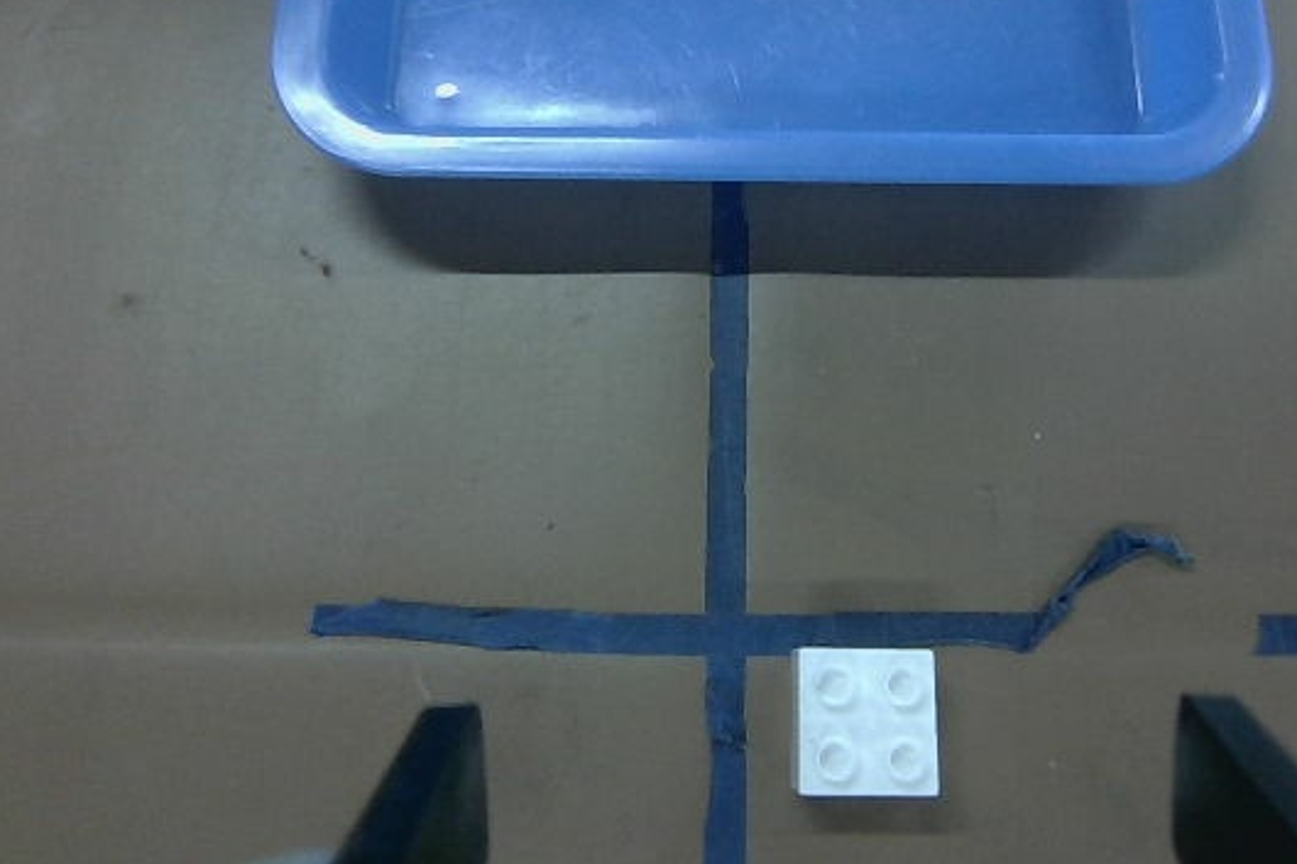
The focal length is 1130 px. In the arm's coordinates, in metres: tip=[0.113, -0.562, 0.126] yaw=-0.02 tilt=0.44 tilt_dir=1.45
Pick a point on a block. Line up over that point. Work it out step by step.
Block: at (862, 698)
Going straight down, the gripper lands at: (771, 730)
Offset right in the picture ≈ 0.020 m
Offset up in the picture ≈ 0.006 m
Picture right, in the arm's axes = (cos(yaw), sin(yaw)) = (cos(-0.02), sin(-0.02)) = (1.000, -0.020)
Picture up, in the arm's axes = (-sin(yaw), cos(yaw)) = (0.020, 1.000)
Move = offset right * picture right + offset up * picture up = 0.020 * (1.000, -0.020) + 0.006 * (0.020, 1.000) = (0.020, 0.006) m
Target = tip + move = (0.113, -0.562) + (0.020, 0.006) = (0.133, -0.556) m
Distance to move = sqrt(0.020^2 + 0.006^2) = 0.021 m
Lined up before moving (within 0.02 m)? 0.021 >= 0.02, so no
